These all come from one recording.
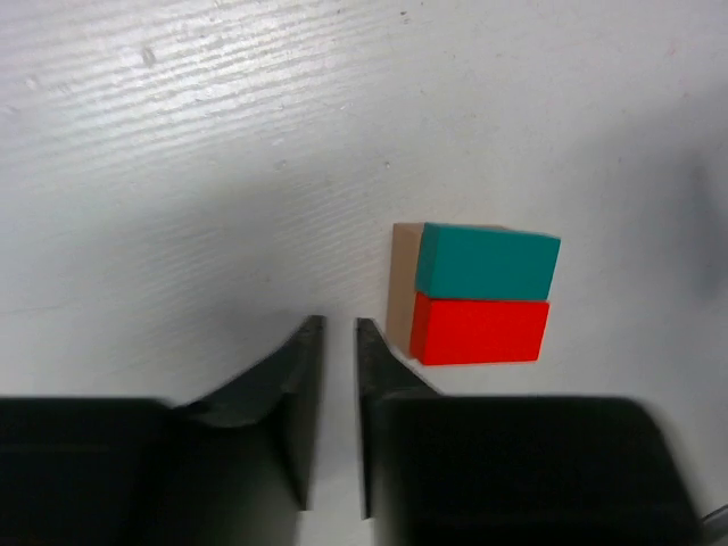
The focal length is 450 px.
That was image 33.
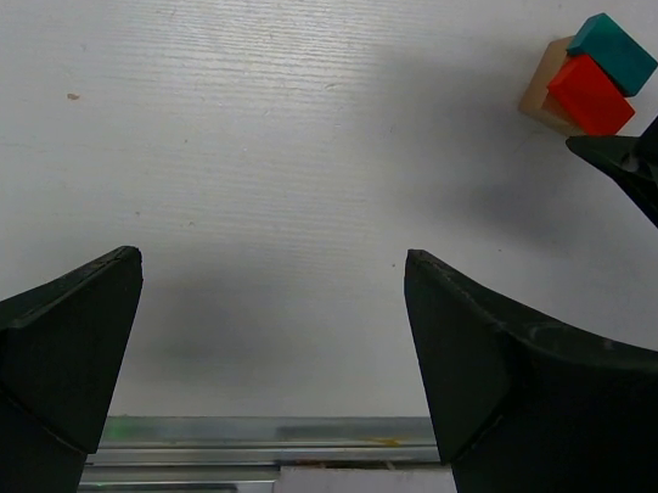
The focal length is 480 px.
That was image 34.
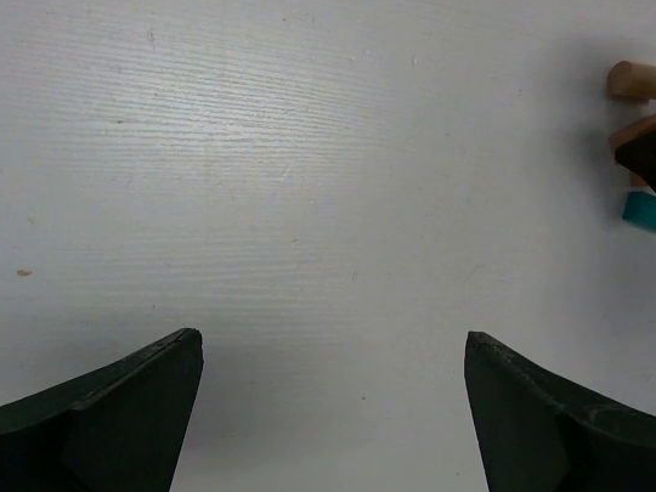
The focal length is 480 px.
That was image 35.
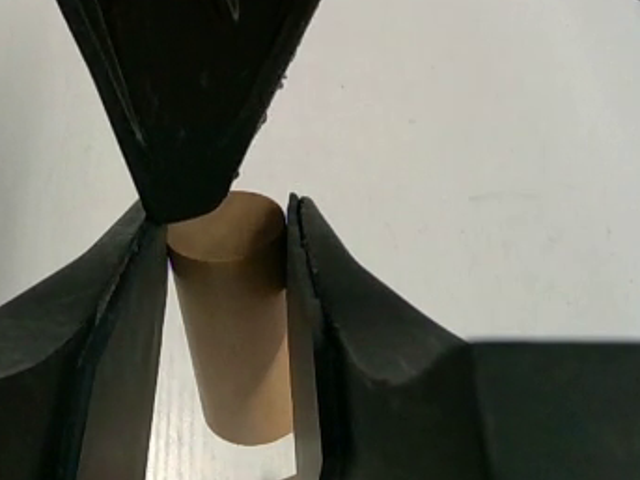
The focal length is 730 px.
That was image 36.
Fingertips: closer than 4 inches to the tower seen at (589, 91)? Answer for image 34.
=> No
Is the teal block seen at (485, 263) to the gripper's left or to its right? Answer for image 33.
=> Right
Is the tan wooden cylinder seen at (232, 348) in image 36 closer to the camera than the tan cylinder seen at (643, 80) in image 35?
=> Yes
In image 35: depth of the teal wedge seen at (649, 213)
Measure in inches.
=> 16 inches
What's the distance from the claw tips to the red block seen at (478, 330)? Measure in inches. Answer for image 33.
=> 2 inches
